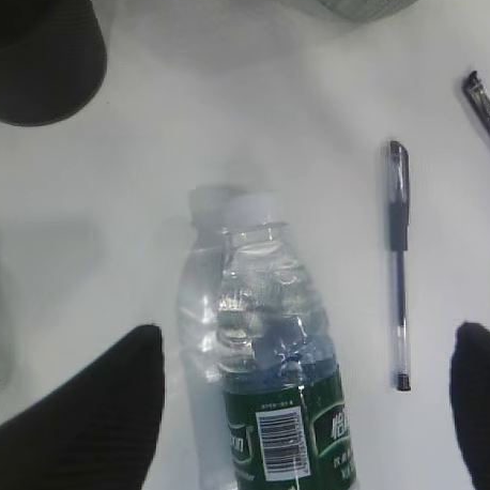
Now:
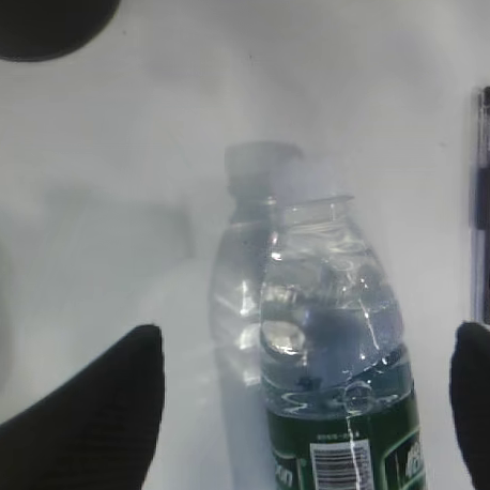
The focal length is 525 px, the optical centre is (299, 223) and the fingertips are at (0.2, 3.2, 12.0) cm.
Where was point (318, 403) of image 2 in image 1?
[261, 381]
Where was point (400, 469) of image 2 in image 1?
[326, 431]
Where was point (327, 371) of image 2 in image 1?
[268, 356]
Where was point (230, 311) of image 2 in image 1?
[194, 320]
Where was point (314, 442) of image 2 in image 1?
[258, 411]
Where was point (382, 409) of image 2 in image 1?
[310, 382]
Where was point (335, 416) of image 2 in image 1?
[274, 389]
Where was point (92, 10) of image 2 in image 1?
[84, 87]
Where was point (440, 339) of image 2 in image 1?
[364, 340]
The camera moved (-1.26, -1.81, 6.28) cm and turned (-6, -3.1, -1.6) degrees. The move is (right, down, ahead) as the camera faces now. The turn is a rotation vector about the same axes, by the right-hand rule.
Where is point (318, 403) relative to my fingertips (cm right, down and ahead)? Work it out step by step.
Match in image 1: (261, 381)
Lens distortion: small
Corrected for the turn = (261, 381) rotated by (6, 3.1, 1.6) degrees = (287, 322)
Disparity in y = 322 − 403 = -81 px
Pixels from centre = 322 − 223 = 99 px
Depth = (focal length × move down − pixels from centre × move ahead) ÷ disparity = (525 × (-1.81) − 99 × 6.28) ÷ (-81) = (-950.25 − 621.72) ÷ (-81) = -1571.97 ÷ (-81) = 19.4 cm
Right of the camera = (x − centre x) × depth ÷ focal length = (318 − 299) × 19.4 ÷ 525 = 0.7 cm
Down from the camera = (y − centre y) × depth ÷ focal length = (403 − 223) × 19.4 ÷ 525 = 6.7 cm
Offset = (right, down, depth) − fingertips = (0.7, 6.7, 19.4) − (0.2, 3.2, 12.0) = (0.5, 3.5, 7.4) cm
Between the fingers? no
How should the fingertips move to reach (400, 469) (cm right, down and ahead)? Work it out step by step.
Match in image 1: (326, 431)
Lens distortion: small
Corrected for the turn = (326, 431) rotated by (6, 3.1, 1.6) degrees = (348, 371)
Disparity in y = 371 − 469 = -98 px
Pixels from centre = 371 − 223 = 148 px
Depth = (focal length × move down − pixels from centre × move ahead) ÷ disparity = (525 × (-1.81) − 148 × 6.28) ÷ (-98) = (-950.25 − 929.44) ÷ (-98) = -1879.69 ÷ (-98) = 19.2 cm
Right of the camera = (x − centre x) × depth ÷ focal length = (400 − 299) × 19.2 ÷ 525 = 3.7 cm
Down from the camera = (y − centre y) × depth ÷ focal length = (469 − 223) × 19.2 ÷ 525 = 9.0 cm
Offset = (right, down, depth) − fingertips = (3.7, 9.0, 19.2) − (0.2, 3.2, 12.0) = (3.5, 5.8, 7.2) cm
Between the fingers? no
